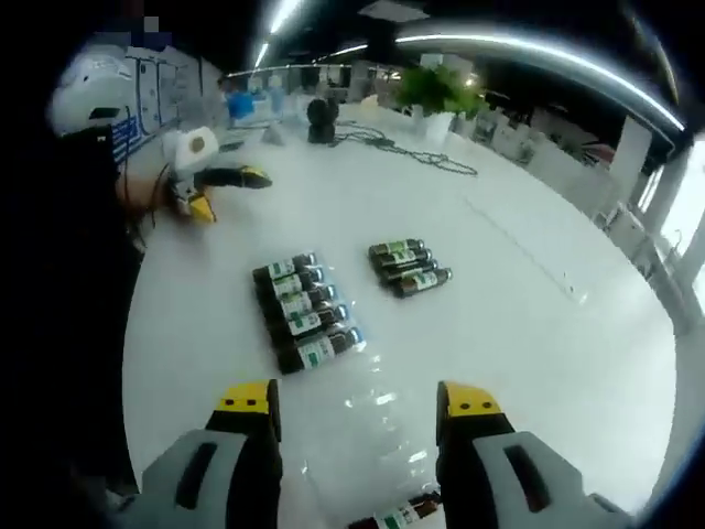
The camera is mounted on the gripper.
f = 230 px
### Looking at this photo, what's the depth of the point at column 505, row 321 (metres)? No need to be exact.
0.22

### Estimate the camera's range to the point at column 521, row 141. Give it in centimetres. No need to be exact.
277

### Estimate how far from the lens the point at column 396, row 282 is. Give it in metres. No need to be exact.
0.24

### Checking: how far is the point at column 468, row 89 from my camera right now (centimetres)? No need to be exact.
55

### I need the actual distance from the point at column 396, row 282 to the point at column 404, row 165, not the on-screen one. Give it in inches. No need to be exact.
15

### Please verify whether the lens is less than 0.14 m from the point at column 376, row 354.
no

